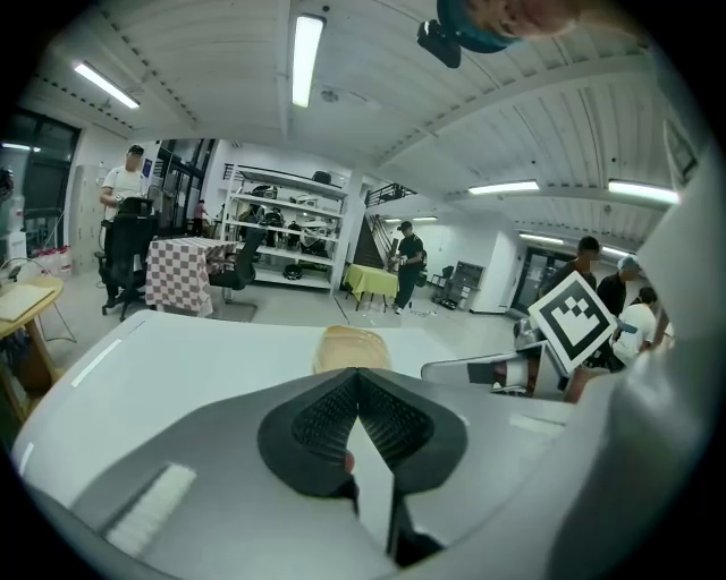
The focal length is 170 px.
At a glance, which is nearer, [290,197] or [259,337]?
[259,337]

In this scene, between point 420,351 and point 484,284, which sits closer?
point 420,351

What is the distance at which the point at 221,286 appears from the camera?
1.422 metres

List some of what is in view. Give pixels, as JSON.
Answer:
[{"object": "tray", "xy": [349, 346]}]

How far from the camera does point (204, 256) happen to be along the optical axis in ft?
3.756

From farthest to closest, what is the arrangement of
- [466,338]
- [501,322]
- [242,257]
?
[501,322] > [466,338] > [242,257]

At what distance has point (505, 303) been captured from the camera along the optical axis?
15.385 ft

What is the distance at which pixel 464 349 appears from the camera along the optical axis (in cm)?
225.5

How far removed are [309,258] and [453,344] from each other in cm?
276.9

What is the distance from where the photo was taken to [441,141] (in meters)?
2.026

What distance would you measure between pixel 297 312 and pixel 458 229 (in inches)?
197.74

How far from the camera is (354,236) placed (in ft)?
18.199

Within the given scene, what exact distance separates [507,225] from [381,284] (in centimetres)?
420.8

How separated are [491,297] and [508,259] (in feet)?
4.081

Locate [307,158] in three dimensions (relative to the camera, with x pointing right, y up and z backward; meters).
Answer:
(-2.198, 5.444, -6.033)

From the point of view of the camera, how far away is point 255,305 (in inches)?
81.03

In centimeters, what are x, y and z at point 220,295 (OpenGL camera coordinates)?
(-190.2, -10.9, -195.7)

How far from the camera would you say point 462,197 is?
139.03 inches
